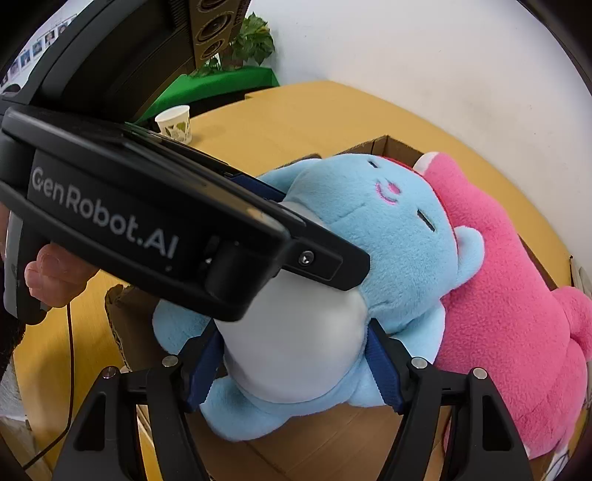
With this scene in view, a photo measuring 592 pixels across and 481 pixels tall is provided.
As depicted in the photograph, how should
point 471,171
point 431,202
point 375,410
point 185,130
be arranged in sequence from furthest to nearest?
point 471,171, point 185,130, point 375,410, point 431,202

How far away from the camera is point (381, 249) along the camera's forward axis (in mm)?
87

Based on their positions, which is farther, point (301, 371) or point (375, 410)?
point (375, 410)

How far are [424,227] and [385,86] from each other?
0.803 metres

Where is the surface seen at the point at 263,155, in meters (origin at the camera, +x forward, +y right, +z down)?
(0.339, -0.047, -0.161)

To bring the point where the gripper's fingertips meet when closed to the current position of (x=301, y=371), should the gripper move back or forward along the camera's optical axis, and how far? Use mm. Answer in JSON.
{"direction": "back", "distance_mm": 46}

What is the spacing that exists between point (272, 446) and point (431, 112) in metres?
0.866

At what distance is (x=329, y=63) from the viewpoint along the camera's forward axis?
0.655m

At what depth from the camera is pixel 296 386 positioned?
0.278 ft

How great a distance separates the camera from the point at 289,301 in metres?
0.083

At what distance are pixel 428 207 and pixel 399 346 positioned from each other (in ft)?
0.208

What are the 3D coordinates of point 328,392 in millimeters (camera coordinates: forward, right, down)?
(88, 16, 62)

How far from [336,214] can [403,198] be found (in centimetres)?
3.1

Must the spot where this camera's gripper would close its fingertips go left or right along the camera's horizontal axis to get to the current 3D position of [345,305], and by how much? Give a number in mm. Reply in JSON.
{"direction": "right", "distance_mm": 19}

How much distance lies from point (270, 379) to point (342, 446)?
0.126 meters

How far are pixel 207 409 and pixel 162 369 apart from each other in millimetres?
48

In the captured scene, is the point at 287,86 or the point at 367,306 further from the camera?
the point at 287,86

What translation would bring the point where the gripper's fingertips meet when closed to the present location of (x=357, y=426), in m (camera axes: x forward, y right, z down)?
(0.014, 0.052, 0.105)

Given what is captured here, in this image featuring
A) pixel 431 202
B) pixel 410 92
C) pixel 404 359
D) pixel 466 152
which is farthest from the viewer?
pixel 410 92

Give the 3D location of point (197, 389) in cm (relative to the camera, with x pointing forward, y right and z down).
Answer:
(6.3, -3.2, 4.6)

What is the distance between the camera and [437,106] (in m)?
0.493

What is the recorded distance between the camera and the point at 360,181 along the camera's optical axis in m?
0.096

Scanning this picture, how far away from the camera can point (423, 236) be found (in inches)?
3.43

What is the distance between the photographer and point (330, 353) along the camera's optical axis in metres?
0.083

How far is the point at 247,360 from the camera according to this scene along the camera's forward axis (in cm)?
8.5

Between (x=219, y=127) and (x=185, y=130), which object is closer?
(x=185, y=130)

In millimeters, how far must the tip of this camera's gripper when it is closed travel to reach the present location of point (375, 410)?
118
